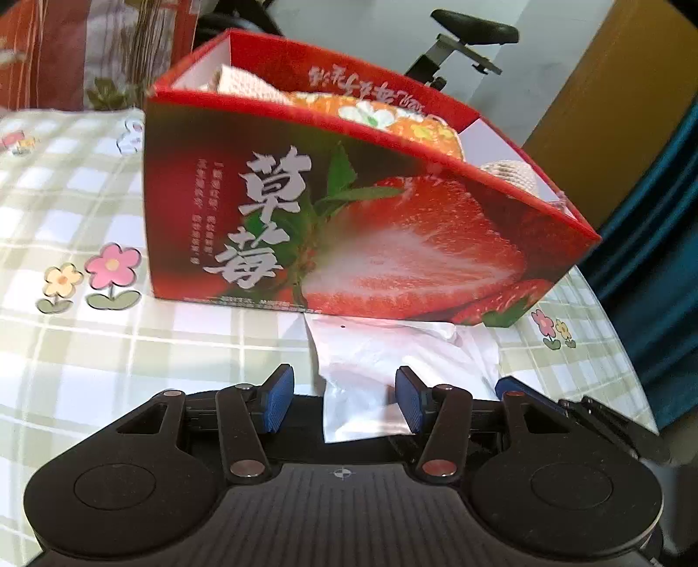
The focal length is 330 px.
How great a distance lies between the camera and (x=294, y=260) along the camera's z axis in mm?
172

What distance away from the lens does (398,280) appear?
0.654ft

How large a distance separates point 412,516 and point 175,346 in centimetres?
16.3

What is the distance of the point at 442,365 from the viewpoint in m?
0.20

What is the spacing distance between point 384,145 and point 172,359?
0.505ft

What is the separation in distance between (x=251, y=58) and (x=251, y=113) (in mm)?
224

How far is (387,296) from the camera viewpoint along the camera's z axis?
211mm

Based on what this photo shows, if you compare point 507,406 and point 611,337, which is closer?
point 507,406

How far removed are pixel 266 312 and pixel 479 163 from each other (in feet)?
0.90

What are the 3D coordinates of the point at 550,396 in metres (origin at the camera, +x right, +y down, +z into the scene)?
(0.194, 0.095, 0.251)

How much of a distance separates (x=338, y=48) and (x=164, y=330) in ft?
3.79

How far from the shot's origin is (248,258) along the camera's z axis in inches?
6.50

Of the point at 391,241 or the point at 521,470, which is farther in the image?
the point at 391,241

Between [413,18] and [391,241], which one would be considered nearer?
[391,241]

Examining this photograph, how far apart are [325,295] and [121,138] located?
0.951 ft

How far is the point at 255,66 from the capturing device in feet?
0.84

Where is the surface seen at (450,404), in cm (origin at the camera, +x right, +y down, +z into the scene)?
(3.2, 3.2, 8.9)

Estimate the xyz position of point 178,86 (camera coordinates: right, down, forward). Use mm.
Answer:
(-76, -96, 113)

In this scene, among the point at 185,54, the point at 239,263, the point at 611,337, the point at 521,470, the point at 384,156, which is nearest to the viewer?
the point at 521,470

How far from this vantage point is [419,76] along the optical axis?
73.8 centimetres

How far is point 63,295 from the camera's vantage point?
5.92 inches

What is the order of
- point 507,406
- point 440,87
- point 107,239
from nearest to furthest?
point 507,406, point 107,239, point 440,87

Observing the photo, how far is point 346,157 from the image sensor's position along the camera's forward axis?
0.419 ft
